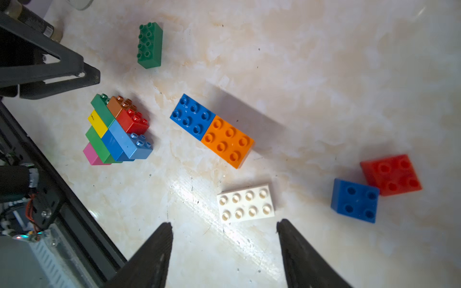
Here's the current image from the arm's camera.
Check whether the white oblong brick seen at column 245, row 203 lies right of the TCP. Yes or no?
Yes.

Horizontal alignment with the red square brick seen at column 391, row 174 requires moving which way, left or right?
Aligning the TCP with the red square brick seen at column 391, row 174 requires a shift to the right.

Must the jaws be moved left so they line up with the blue square brick seen at column 355, row 199? Yes or no?
No.

Give the along-axis distance from the fingertip plane to the blue square brick seen at column 355, row 199. No need to be exact.
The axial distance from the jaws to the blue square brick seen at column 355, row 199 is 59 mm.

